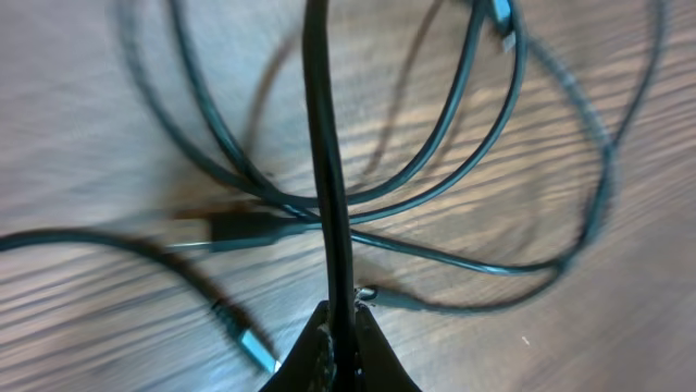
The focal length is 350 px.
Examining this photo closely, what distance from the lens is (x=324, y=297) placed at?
6.36 inches

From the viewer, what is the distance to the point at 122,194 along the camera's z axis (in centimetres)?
13.1

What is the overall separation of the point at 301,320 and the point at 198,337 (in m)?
0.04

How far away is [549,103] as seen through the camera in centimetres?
19.4

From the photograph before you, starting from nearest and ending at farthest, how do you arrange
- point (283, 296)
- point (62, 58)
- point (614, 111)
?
point (62, 58)
point (283, 296)
point (614, 111)

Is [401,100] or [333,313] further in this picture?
[401,100]

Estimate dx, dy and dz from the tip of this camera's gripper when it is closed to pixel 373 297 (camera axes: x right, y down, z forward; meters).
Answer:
(0.013, 0.015, 0.074)

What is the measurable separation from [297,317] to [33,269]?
0.10m

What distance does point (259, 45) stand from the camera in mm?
142

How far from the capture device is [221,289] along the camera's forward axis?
14.6cm

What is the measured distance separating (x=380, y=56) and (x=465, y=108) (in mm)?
51

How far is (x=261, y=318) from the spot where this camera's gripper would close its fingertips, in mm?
71

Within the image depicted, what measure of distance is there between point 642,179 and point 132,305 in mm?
291

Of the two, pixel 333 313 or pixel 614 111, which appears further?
pixel 614 111

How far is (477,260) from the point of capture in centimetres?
18.8

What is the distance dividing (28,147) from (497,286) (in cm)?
21.7

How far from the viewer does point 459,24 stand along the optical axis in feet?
0.56

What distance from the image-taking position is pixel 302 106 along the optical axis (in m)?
0.15

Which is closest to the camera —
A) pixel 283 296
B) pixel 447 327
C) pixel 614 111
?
pixel 283 296

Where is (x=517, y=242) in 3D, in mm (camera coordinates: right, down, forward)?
(93, 25, 196)

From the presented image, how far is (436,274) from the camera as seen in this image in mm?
181

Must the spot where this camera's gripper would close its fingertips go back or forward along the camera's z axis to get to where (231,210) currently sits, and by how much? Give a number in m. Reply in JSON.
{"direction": "forward", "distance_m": 0.049}

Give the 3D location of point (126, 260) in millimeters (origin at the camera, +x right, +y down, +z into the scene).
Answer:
(-85, 25, 134)

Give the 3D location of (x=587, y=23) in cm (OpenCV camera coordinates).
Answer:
(13.4, -9.7, 19.7)

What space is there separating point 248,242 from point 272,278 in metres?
0.02

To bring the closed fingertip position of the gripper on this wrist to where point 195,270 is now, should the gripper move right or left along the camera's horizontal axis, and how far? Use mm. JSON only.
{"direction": "left", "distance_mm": 61}
